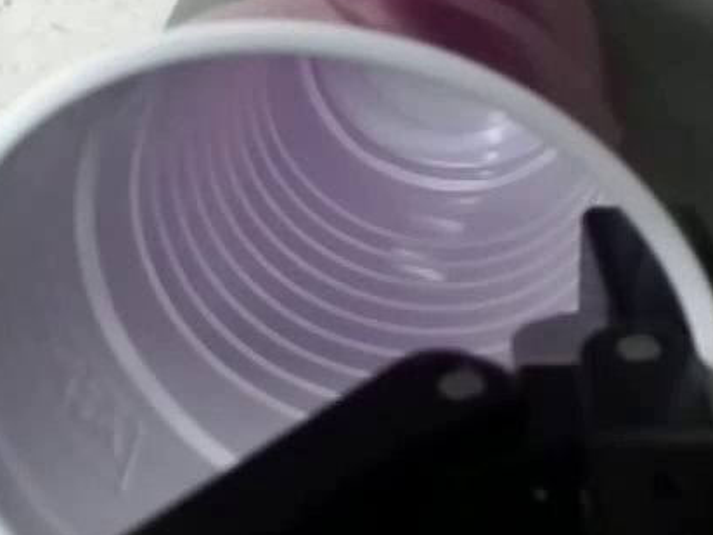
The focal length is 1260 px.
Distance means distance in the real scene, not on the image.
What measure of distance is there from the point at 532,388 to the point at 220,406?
7.4cm

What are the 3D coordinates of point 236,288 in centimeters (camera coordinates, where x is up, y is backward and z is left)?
(-0.3, -19.9, 1.9)

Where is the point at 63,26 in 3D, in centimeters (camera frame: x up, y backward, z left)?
(5.1, -26.6, 6.2)

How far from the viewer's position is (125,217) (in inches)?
7.13

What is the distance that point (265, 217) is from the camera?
20.8cm

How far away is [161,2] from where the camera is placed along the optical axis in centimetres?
25.8

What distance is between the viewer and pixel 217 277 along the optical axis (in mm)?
196

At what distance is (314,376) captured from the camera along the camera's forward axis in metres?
0.202

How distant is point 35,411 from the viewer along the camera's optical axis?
16.7 centimetres

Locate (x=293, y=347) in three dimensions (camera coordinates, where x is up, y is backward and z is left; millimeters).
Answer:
(-12, -202, 10)

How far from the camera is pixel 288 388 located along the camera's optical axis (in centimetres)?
19.8

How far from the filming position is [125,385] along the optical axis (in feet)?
0.591

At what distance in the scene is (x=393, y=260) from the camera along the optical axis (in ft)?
0.726
